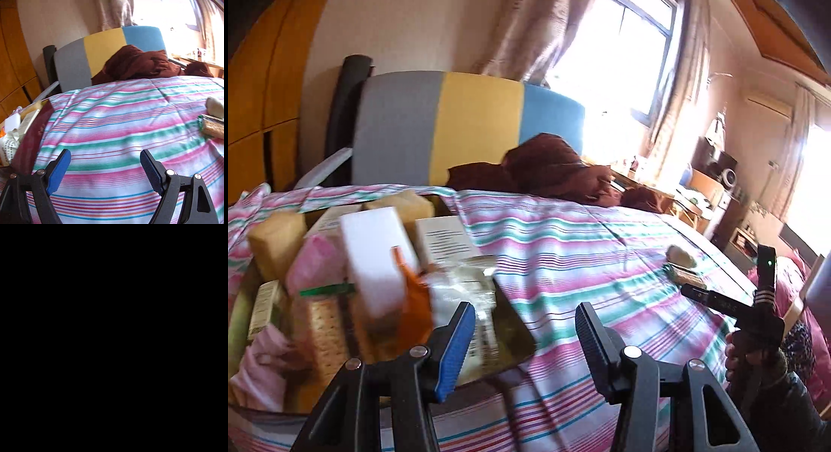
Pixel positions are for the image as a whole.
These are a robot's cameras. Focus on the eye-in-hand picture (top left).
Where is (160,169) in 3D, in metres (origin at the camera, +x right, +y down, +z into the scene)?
(0.041, 0.046, 0.072)

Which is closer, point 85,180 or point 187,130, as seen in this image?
point 85,180

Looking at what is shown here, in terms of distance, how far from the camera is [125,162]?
5.71 inches

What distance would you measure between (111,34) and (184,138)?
3.247ft

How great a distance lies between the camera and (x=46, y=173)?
0.06m

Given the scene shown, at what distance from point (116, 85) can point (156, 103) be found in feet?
0.63

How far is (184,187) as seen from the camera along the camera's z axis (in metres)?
0.05

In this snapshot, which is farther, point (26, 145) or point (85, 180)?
point (26, 145)

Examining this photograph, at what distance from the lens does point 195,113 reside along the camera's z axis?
0.20m

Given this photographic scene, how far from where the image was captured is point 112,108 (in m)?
0.28

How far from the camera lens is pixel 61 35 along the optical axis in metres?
0.93

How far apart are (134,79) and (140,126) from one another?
0.910 feet

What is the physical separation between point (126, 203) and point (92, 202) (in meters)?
0.04

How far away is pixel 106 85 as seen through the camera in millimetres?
418

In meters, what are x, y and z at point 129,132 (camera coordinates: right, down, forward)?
(0.033, 0.038, 0.198)

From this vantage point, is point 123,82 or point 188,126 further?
point 123,82

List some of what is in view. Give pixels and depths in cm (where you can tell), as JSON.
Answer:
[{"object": "cracker pack", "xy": [217, 128]}, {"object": "striped cloth", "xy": [114, 124], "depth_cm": 22.6}, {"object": "crowded tray", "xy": [28, 137], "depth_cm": 16.5}]

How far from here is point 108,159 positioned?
0.16 m
